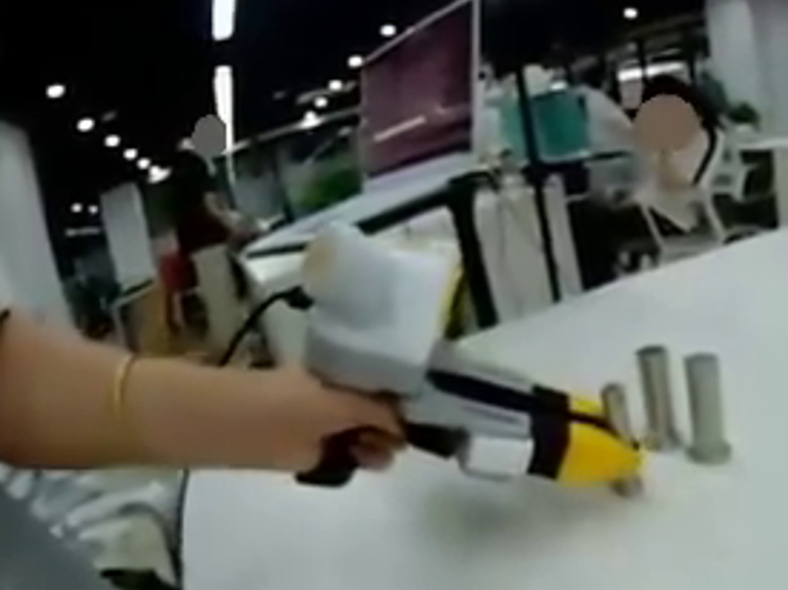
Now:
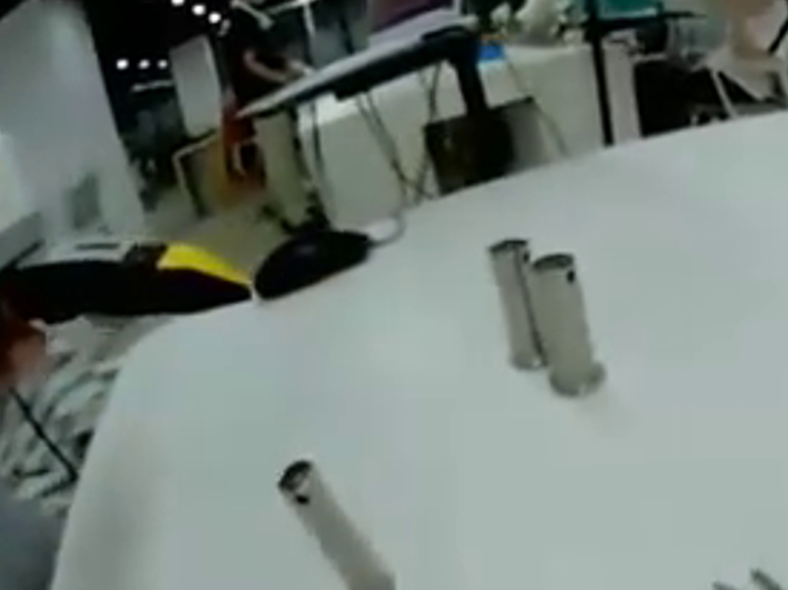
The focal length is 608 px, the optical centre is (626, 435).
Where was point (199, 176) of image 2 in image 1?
[136, 327]
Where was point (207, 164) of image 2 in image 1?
[144, 315]
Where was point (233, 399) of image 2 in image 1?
[362, 502]
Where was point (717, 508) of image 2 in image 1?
out of view
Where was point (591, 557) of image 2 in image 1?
out of view
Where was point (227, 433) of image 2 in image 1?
[376, 529]
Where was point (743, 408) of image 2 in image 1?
out of view
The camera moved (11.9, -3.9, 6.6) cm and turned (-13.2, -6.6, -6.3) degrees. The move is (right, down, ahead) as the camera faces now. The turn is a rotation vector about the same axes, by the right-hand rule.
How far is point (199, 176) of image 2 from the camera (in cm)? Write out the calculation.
Same point in image 1: (136, 327)
Lens distortion: too large to triangulate
Depth by eye ≈ 371.8 cm
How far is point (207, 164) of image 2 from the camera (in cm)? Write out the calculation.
Same point in image 1: (144, 315)
Lens distortion: too large to triangulate
Depth by eye ≈ 364.6 cm
